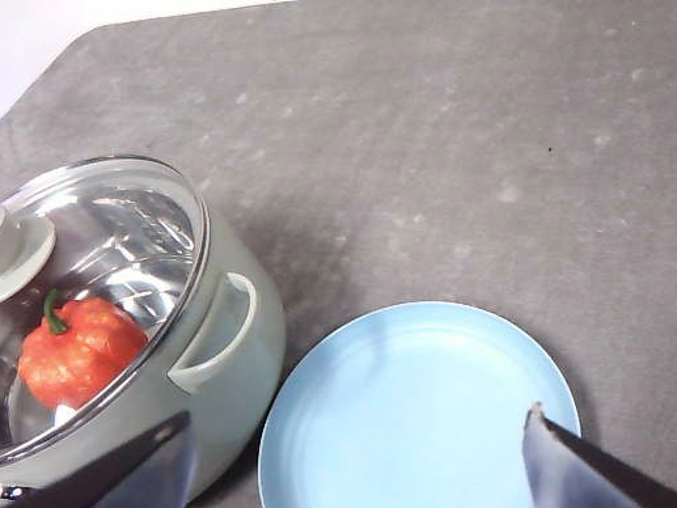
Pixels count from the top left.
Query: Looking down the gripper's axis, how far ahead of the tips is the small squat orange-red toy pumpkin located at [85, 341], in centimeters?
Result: 23.4
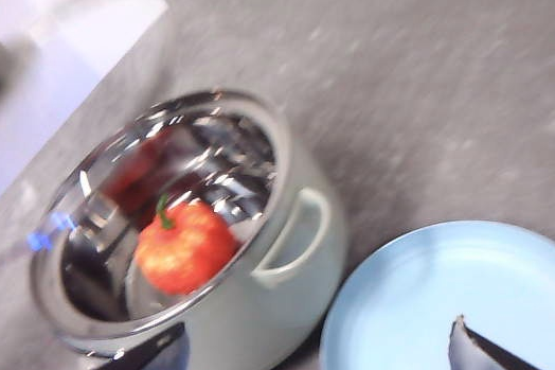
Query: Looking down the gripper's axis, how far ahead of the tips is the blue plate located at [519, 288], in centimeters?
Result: 20.2
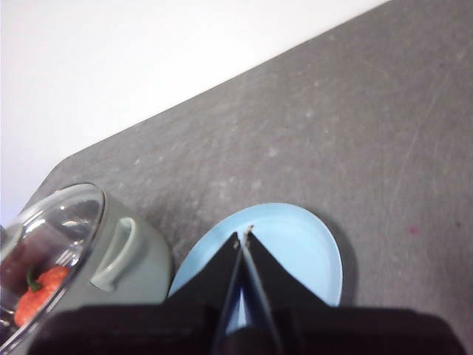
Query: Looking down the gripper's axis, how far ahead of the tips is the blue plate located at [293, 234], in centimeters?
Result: 21.1
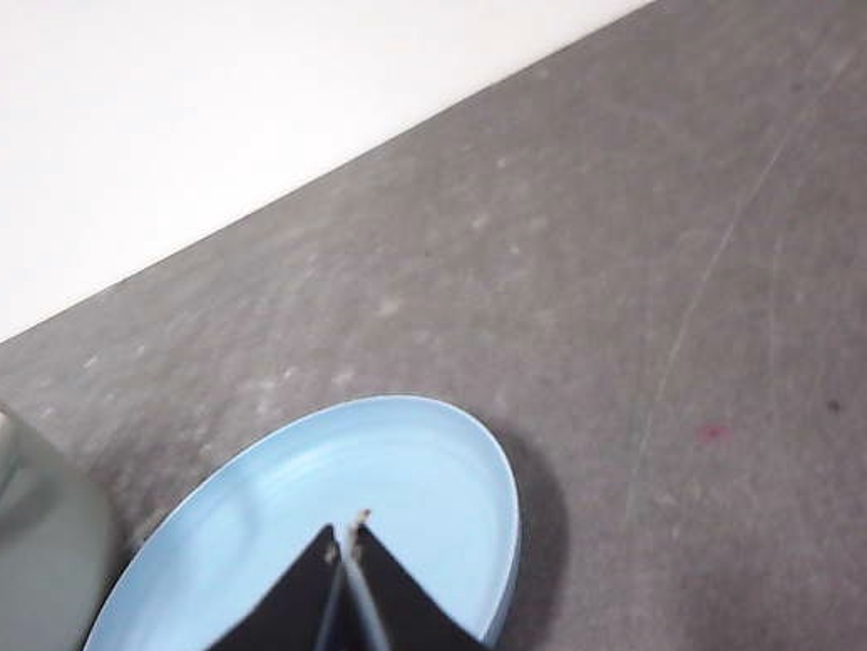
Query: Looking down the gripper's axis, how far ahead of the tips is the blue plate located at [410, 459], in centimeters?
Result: 19.1
